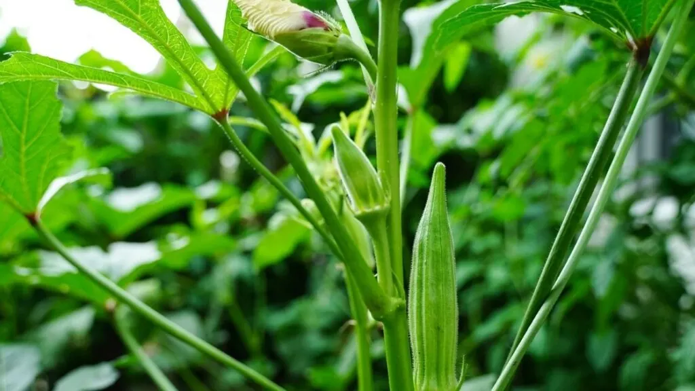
Checking the small green okra pod at (358, 178) against the spot at pixel (9, 187), the farther from the camera turns out to be the spot at pixel (9, 187).
The camera is separated from the thin green stem at (582, 196) by 36.9 cm.
Looking through the camera, the spot at pixel (332, 53) is about 35.0 cm away.
The distance from the camera to the spot at pixel (330, 41) is 34.6 cm.
The thin green stem at (582, 196) and the small green okra pod at (358, 178) are 9.8 cm apart.
The distance from the camera to the spot at pixel (151, 32) is 38.0 cm.
